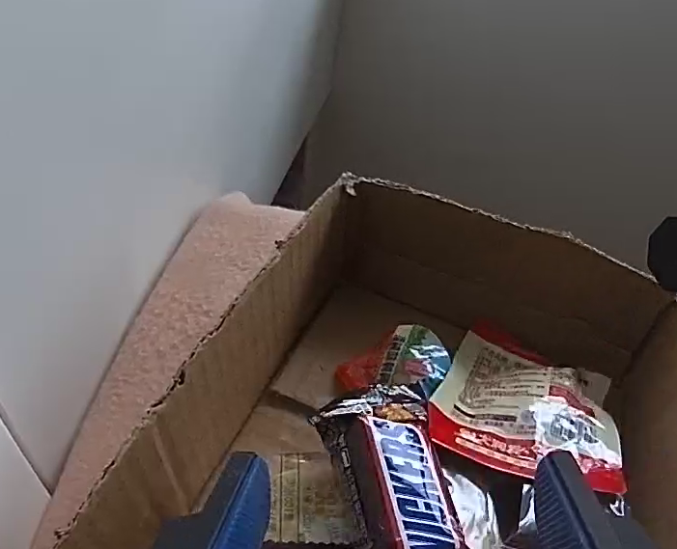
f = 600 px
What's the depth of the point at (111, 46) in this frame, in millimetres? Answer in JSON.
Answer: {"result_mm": 204}
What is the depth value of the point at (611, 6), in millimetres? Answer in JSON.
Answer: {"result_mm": 591}
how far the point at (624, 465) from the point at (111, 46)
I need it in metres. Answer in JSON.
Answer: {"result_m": 0.268}
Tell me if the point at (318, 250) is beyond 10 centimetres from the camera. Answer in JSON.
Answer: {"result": true}
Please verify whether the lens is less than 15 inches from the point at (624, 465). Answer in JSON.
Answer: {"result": true}
